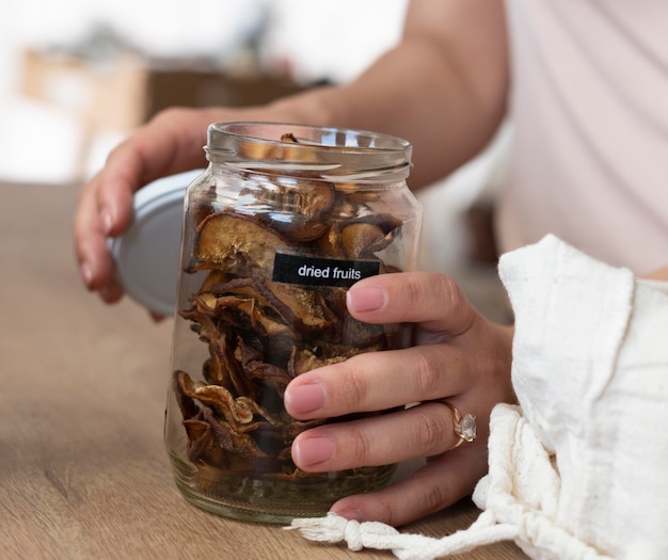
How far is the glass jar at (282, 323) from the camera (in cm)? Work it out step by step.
Edges: (315, 127), (280, 524)
Physical span: about 21.0 cm
Span in pixels = sqrt((315 - 280)^2 + (524 - 127)^2) = 399 px
Focal length: about 920 px
Depth = focal length * physical span / span in pixels = 920 * 21.0 / 399 = 48.4 cm
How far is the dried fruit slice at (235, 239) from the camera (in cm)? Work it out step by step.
Edges: (196, 239), (286, 247)
Physical span: about 4.7 cm
Span in pixels = sqrt((286 - 196)^2 + (247 - 239)^2) = 90 px
Depth = focal length * physical span / span in pixels = 920 * 4.7 / 90 = 48.0 cm
